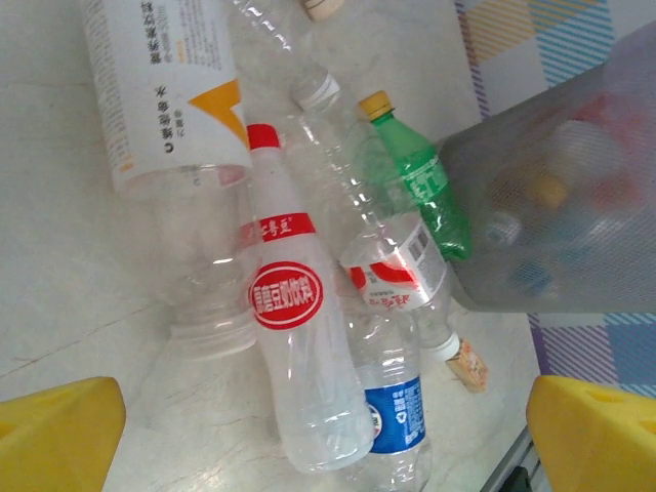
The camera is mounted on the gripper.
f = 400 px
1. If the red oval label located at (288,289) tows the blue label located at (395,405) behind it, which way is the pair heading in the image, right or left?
Left.
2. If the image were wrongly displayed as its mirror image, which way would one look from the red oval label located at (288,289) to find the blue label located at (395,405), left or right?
Left.
